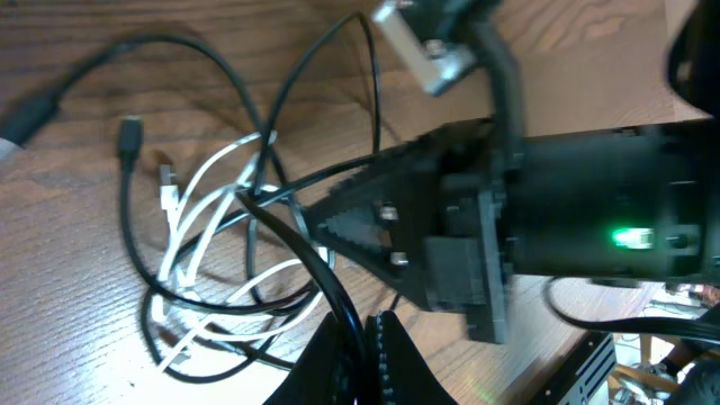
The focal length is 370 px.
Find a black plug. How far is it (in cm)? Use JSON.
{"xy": [131, 125], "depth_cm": 20.8}
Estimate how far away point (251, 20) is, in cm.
24.4
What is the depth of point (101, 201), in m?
0.204
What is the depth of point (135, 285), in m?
0.215
